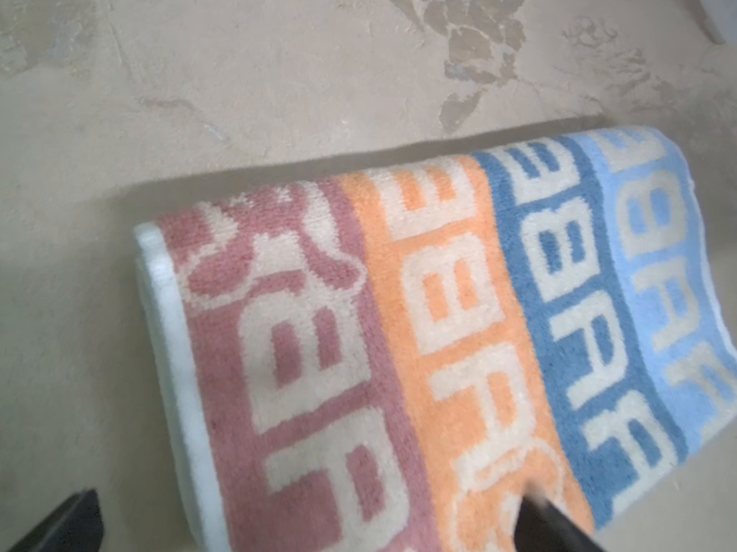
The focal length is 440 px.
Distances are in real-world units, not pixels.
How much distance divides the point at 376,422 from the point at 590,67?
23.9cm

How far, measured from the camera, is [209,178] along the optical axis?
0.15 meters

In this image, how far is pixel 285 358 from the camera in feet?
0.44

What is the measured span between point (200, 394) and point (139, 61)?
111mm

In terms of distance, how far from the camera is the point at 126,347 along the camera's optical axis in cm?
13.1

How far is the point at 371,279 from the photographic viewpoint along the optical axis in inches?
6.06

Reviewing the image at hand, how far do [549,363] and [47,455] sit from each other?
178mm

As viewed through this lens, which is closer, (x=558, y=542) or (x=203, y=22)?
(x=558, y=542)

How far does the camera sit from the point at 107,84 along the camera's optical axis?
0.14m

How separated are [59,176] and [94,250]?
2.5cm

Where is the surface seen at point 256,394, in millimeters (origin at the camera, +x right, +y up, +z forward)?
(-33, -32, 128)

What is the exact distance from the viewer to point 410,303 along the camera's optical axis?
162 millimetres

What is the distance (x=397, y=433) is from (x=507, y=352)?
5.6cm

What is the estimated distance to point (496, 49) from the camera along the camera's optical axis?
0.764ft

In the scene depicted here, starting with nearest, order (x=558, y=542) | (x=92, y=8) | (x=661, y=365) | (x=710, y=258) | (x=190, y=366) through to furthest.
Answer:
(x=558, y=542) → (x=190, y=366) → (x=92, y=8) → (x=661, y=365) → (x=710, y=258)

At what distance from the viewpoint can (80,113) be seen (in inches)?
5.10

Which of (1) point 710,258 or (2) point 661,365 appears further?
(1) point 710,258

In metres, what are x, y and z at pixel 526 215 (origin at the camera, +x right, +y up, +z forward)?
(0.065, 0.025, 0.193)

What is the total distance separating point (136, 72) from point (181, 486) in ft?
0.42

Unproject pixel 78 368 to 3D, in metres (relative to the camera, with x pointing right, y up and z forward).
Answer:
(-0.086, -0.026, 0.123)

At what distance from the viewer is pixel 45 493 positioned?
11.6cm

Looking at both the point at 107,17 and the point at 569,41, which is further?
the point at 569,41

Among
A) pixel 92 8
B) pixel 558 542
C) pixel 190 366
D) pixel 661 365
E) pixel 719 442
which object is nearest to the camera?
pixel 558 542
